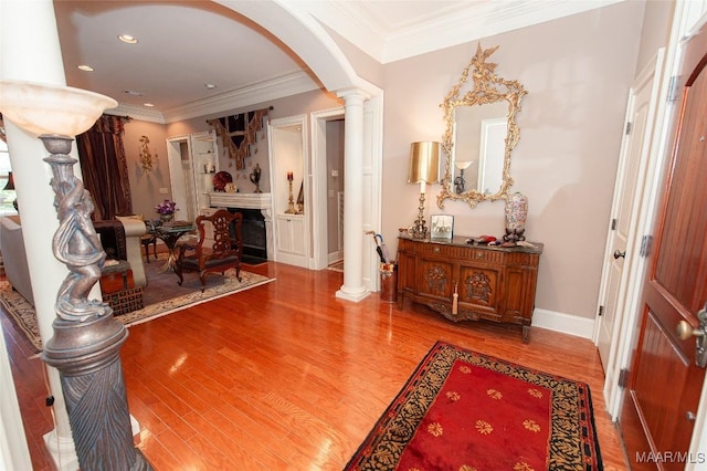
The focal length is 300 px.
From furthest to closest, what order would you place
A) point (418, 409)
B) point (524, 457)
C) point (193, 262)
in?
point (193, 262), point (418, 409), point (524, 457)

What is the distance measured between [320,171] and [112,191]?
4349mm

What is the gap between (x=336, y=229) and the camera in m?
5.19

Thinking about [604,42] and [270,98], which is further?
[270,98]

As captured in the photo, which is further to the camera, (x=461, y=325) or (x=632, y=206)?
(x=461, y=325)

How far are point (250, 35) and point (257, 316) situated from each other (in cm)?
293

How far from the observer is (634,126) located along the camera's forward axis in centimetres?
223

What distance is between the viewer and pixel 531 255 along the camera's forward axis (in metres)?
2.51

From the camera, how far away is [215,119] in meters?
5.47

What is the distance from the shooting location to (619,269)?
2176 mm

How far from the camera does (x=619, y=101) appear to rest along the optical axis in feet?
7.94

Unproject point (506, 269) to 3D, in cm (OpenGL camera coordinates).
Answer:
(131, -29, -261)

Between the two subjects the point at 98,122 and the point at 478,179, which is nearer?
the point at 478,179

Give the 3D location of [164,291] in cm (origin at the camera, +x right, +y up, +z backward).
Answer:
(-237, -70, -381)

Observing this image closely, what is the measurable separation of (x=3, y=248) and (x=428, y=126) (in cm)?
530

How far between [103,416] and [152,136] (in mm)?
6941

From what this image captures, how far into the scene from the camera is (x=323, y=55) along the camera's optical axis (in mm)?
2852

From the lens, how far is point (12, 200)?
496 centimetres

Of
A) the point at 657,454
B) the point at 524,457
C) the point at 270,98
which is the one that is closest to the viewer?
the point at 657,454

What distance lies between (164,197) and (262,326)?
5276 millimetres

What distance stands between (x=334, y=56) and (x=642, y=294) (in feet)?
9.44

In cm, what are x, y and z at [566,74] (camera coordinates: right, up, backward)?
(181, 137, -259)

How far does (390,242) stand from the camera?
12.3 ft
